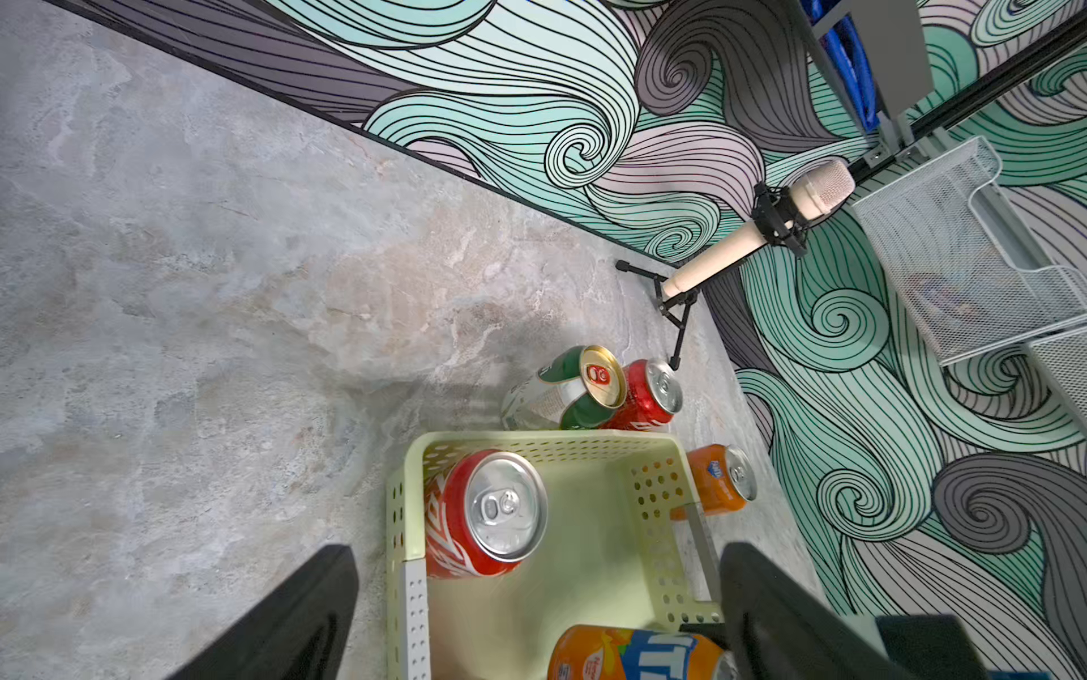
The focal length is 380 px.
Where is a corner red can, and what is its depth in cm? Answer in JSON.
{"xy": [484, 501], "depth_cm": 20.6}
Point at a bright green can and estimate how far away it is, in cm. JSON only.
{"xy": [575, 392], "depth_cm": 30.5}
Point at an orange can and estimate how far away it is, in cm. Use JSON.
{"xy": [722, 471], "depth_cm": 38.0}
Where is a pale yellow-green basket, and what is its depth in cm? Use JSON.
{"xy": [470, 629], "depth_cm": 28.0}
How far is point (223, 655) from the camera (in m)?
0.062
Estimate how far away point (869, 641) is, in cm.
15.0
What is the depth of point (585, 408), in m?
0.310
